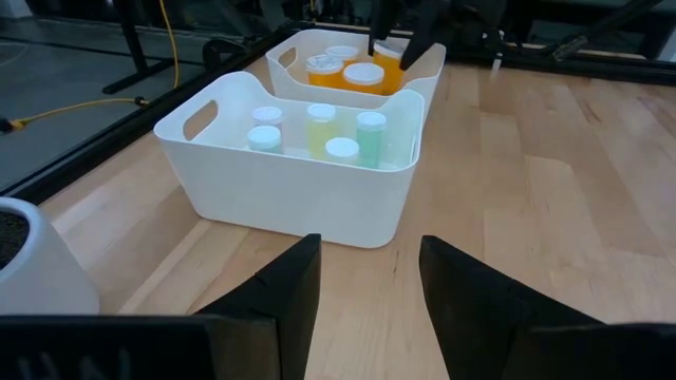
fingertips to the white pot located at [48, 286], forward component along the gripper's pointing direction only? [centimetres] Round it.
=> 5
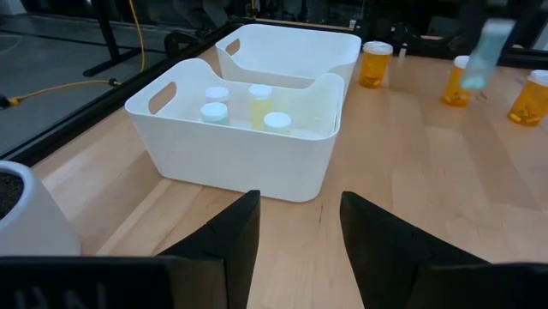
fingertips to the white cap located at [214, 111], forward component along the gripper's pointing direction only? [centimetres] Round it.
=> 18
